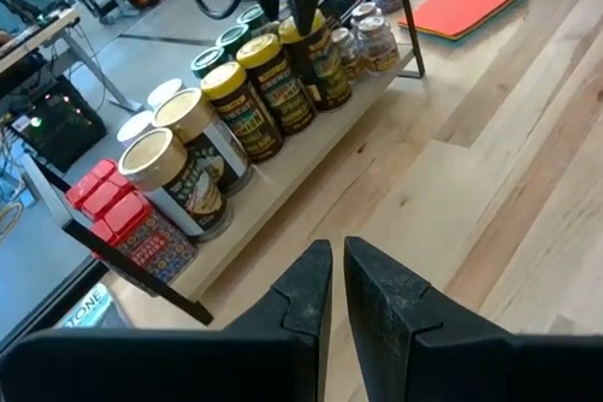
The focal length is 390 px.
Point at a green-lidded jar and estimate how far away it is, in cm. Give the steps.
Location: (212, 58)
Edge pixels: (193, 71), (224, 50)
Apparent size = √((224 − 193)² + (71 − 50)²) = 37 px
True size ≈ 4.3 cm
Distance = focal length × true size ÷ apparent size = 390 × 4.3 ÷ 37 = 45.3 cm
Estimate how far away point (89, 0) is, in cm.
477.7
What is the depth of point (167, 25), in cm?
412.0
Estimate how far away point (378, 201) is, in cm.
40.5
